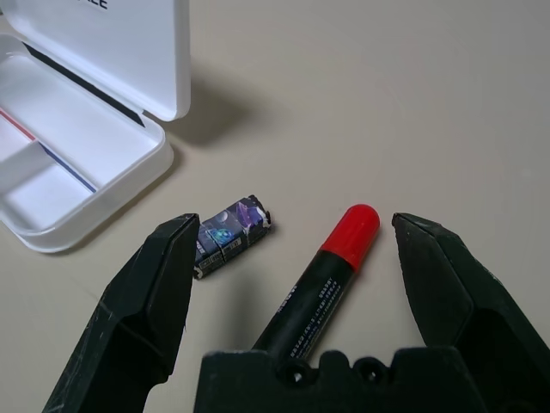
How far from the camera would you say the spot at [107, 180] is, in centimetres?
17.1
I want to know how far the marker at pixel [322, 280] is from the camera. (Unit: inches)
5.0
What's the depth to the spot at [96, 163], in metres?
0.178
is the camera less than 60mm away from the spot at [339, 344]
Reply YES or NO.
NO
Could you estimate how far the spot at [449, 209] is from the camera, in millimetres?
161
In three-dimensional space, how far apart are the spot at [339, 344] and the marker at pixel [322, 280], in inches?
1.0
